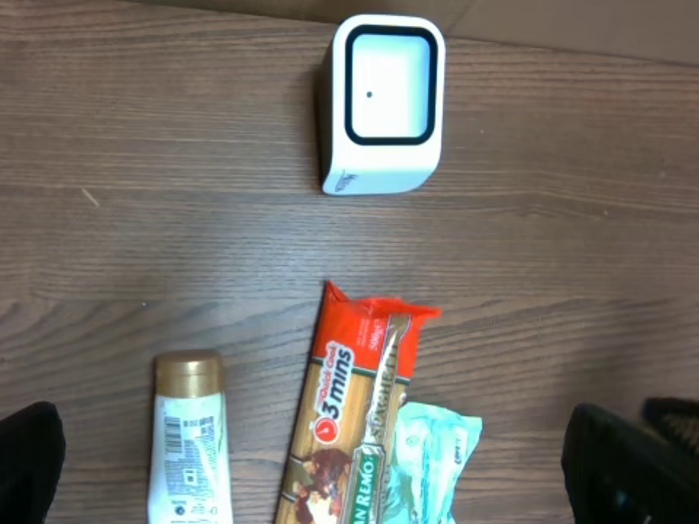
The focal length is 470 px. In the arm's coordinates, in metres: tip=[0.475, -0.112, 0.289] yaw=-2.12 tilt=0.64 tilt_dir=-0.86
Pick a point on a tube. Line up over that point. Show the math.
Tube: pixel (190, 470)
Where the gripper would land: (223, 357)
Gap right in the picture: about -0.022 m
Gap up in the picture: about -0.077 m
Picture right, in the arm's axes = (cos(yaw), sin(yaw)) = (cos(-2.12), sin(-2.12)) = (-0.522, -0.853)
Picture up, in the arm's axes = (-sin(yaw), cos(yaw)) = (0.853, -0.522)
Move = gap right * picture right + gap up * picture up = -0.022 * (-0.522, -0.853) + (-0.077) * (0.853, -0.522) = (-0.054, 0.059) m
New position = tip + move = (0.475, -0.112) + (-0.054, 0.059) = (0.421, -0.053) m
Length of the move = sqrt((-0.054)^2 + 0.059^2) = 0.080 m
Lined up to begin with (within 0.02 m)? 0.080 >= 0.02, so no
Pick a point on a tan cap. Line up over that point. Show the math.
Tan cap: pixel (190, 370)
Where the gripper would land: (223, 357)
Gap right in the picture: about -0.025 m
Gap up in the picture: about -0.006 m
Picture right, in the arm's axes = (cos(yaw), sin(yaw)) = (cos(-2.12), sin(-2.12)) = (-0.522, -0.853)
Picture up, in the arm's axes = (-sin(yaw), cos(yaw)) = (0.853, -0.522)
Move = gap right * picture right + gap up * picture up = -0.025 * (-0.522, -0.853) + (-0.006) * (0.853, -0.522) = (0.008, 0.024) m
New position = tip + move = (0.475, -0.112) + (0.008, 0.024) = (0.483, -0.088) m
Length of the move = sqrt(0.008^2 + 0.024^2) = 0.025 m
Lined up to begin with (within 0.02 m)? 0.025 >= 0.02, so no
